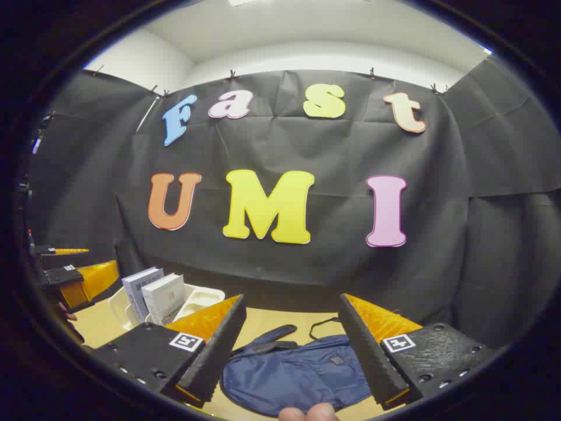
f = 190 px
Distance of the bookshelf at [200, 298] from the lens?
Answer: 47.9 centimetres
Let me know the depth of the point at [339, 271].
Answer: 67.5 centimetres
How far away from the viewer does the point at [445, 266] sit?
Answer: 55.0 centimetres
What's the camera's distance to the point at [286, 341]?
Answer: 44.1 centimetres
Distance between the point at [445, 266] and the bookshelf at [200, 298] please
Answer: 96.9 centimetres
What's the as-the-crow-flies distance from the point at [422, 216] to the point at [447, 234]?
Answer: 16.7 centimetres
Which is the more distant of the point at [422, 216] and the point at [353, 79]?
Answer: The point at [353, 79]
